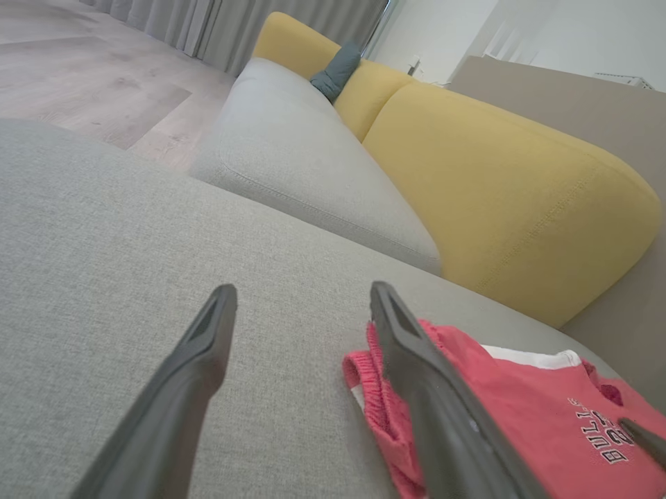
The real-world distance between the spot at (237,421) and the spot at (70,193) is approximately 9.1 inches.
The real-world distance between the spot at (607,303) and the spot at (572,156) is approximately 14.1 inches.
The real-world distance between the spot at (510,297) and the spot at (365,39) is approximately 134.4 inches.
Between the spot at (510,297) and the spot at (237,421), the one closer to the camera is the spot at (237,421).
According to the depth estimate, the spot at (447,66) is 73.3 inches from the camera.
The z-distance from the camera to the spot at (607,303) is 31.5 inches.
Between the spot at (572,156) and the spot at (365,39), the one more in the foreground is the spot at (572,156).
